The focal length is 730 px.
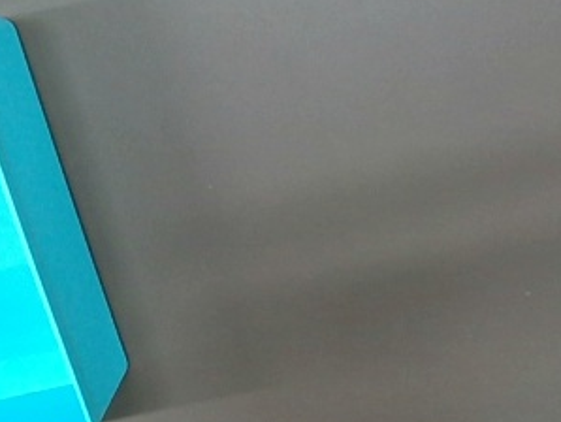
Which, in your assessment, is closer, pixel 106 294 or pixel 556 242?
pixel 556 242

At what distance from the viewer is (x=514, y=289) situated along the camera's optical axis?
570 millimetres

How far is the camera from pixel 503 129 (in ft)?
1.77

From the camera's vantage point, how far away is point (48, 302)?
0.51 m

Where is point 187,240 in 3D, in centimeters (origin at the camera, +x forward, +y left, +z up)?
(59.6, 7.3, -2.3)

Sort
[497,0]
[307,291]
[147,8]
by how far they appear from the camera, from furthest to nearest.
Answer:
[307,291] → [147,8] → [497,0]

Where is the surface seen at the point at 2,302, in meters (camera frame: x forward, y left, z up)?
(0.631, 0.227, -0.075)

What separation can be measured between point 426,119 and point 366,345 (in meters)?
0.19

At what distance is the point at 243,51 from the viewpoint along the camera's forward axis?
550 mm

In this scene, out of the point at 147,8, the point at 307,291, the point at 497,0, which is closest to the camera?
the point at 497,0

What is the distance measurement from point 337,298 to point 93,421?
0.20 m

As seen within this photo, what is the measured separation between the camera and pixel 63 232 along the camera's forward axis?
22.13 inches

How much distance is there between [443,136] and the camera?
546 mm

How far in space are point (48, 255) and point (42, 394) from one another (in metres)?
0.17

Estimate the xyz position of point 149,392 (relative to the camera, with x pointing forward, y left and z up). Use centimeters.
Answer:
(63.6, 10.8, -15.3)

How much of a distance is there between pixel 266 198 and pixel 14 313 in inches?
9.26

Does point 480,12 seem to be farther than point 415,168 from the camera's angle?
No

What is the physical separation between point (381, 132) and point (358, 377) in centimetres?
20.6

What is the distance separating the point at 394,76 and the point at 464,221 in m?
0.13

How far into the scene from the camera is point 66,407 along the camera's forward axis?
2.010 feet

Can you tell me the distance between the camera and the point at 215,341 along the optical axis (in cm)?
61.6

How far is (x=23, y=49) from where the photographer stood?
1.879 ft
